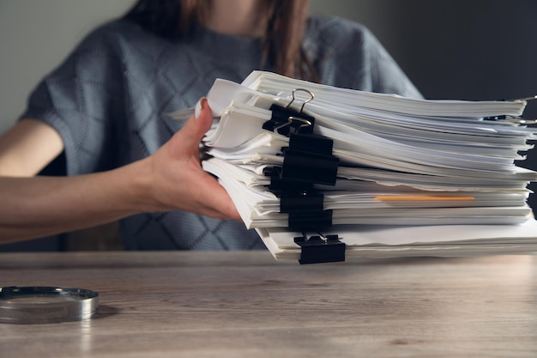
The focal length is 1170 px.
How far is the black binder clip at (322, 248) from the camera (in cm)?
107.2
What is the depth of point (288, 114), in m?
1.089
